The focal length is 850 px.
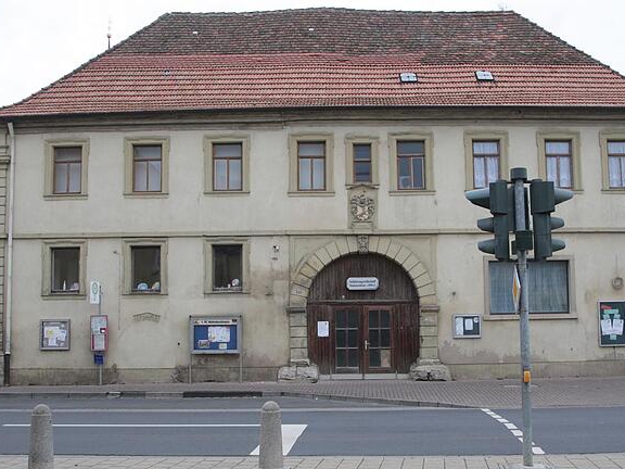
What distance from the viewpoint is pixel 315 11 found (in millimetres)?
30278

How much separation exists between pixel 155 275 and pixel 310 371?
5366 millimetres

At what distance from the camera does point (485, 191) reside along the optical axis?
9529 mm

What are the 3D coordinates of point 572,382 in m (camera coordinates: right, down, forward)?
(6.97, 3.98, 22.42)

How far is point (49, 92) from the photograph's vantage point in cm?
2639

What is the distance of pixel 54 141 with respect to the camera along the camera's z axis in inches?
1004

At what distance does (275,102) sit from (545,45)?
32.0 ft

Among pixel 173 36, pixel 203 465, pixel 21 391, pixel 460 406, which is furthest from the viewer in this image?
pixel 173 36

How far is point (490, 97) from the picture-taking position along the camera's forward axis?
25.0 metres

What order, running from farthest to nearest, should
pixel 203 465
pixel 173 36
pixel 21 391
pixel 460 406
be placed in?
pixel 173 36 → pixel 21 391 → pixel 460 406 → pixel 203 465

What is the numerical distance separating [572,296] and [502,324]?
2.19 meters

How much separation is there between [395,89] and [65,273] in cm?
1130

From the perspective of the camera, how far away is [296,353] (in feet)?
79.4

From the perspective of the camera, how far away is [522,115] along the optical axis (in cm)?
2465

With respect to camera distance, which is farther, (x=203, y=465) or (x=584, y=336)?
(x=584, y=336)

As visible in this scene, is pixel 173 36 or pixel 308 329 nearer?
pixel 308 329

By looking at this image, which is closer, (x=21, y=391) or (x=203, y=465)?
(x=203, y=465)

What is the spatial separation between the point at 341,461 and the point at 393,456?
82 cm

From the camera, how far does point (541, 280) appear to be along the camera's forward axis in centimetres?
2448

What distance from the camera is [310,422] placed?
1485 centimetres

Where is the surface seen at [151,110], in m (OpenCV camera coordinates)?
(-4.68, -3.62, 24.88)

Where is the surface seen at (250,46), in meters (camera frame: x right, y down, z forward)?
(-2.08, -6.31, 28.47)

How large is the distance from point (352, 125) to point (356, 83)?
201 cm
